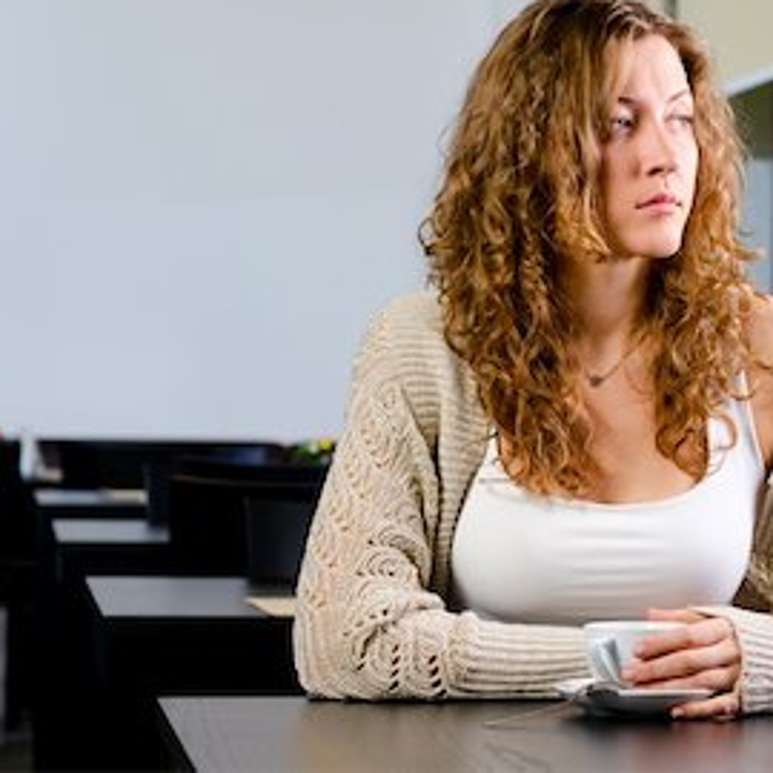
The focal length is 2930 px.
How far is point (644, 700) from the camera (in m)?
2.450
